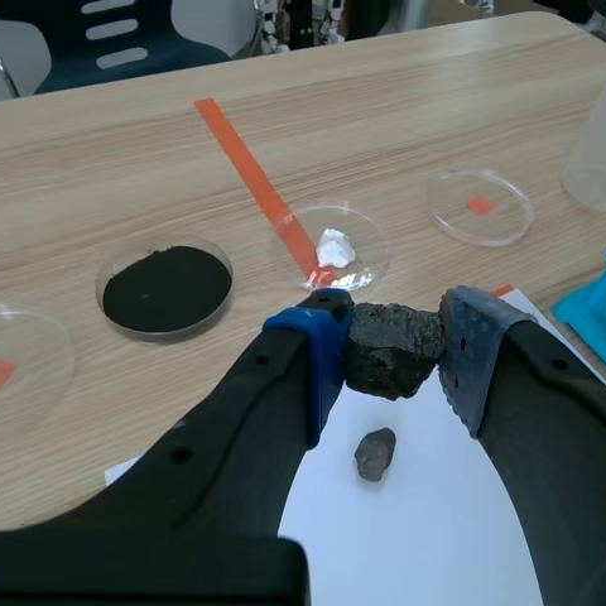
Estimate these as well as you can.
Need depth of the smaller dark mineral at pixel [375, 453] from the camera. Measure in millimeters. That's 262 millimeters.
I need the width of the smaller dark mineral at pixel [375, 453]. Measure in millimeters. My estimate is 19 millimeters.
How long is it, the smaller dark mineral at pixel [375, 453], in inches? Probably 1.2 inches.
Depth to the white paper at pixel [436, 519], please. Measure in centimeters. I'd estimate 26.2 centimeters.
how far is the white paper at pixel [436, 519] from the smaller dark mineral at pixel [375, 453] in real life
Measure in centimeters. I'd say 4.8 centimeters.
